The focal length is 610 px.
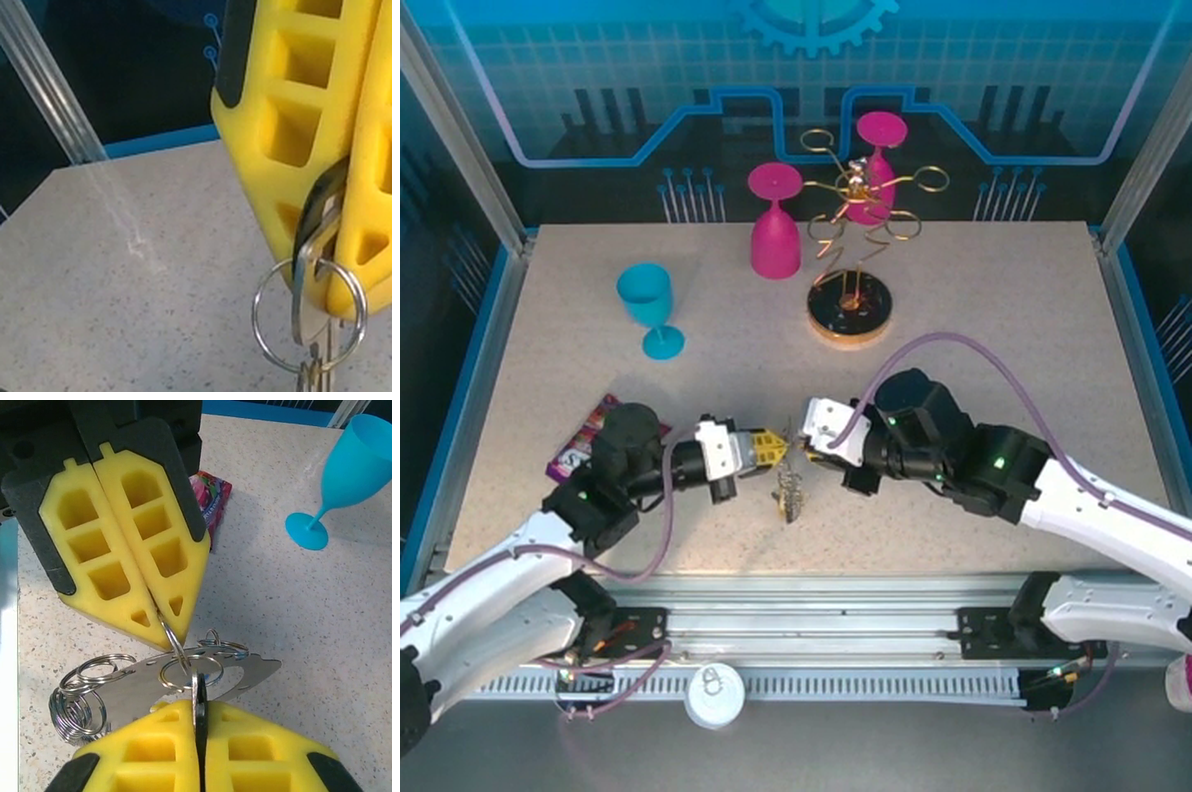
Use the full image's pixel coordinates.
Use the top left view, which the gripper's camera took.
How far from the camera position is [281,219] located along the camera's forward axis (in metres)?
0.101

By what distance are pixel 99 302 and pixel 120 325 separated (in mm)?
52

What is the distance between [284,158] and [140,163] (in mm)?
716

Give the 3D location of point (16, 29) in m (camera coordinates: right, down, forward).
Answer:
(-0.230, -0.216, 0.860)

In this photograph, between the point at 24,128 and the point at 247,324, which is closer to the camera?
the point at 247,324

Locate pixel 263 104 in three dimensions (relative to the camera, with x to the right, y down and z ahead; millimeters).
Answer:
(12, -15, 103)

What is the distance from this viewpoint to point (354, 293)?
3.62 inches

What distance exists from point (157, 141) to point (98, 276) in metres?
0.315

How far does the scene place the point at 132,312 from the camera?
0.544 metres

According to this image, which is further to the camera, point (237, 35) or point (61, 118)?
point (61, 118)

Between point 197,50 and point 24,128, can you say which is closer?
point 197,50

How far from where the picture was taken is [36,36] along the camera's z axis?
0.874 metres

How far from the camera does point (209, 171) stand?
719 mm

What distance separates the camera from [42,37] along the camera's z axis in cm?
88.2

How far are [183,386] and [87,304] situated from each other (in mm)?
177

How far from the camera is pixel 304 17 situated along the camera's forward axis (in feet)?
0.320

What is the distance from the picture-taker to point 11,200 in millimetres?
850
